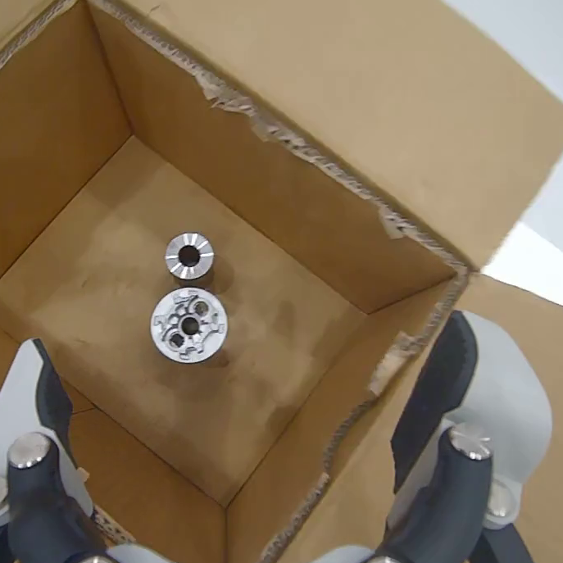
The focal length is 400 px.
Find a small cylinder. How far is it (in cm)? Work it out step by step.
Pixel: (188, 253)
Edge pixels: (189, 233), (189, 286)
Size in the image = 286 - 233 = 53 px
Actual size ~ 4.3 cm
Distance from the camera = focal length * actual size / size in the image = 400 * 4.3 / 53 = 32.5 cm
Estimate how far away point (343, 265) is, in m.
0.315
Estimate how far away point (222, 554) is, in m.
0.257
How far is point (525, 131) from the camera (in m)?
0.222
